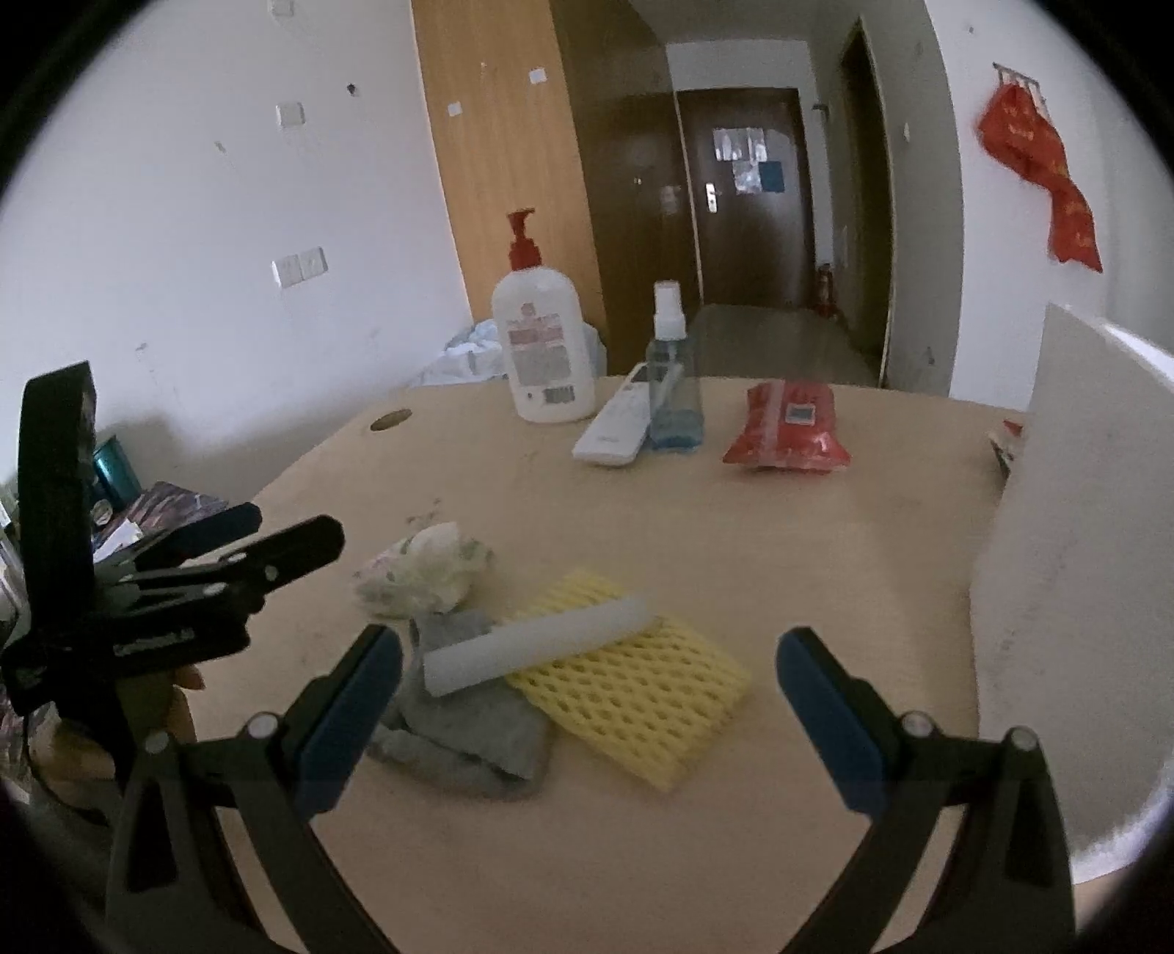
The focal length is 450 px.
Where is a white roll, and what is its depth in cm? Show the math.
Position in the image: (511, 647)
Edges: (529, 619), (542, 663)
Size in the image = sqrt((542 - 529)^2 + (663 - 619)^2) = 46 px
Physical size: about 2.0 cm
Depth = focal length * physical size / size in the image = 450 * 2.0 / 46 = 19.6 cm
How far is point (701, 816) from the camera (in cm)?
13.5
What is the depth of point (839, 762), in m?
0.067
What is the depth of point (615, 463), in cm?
33.5
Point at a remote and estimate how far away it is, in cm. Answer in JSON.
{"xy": [613, 439], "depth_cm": 34.0}
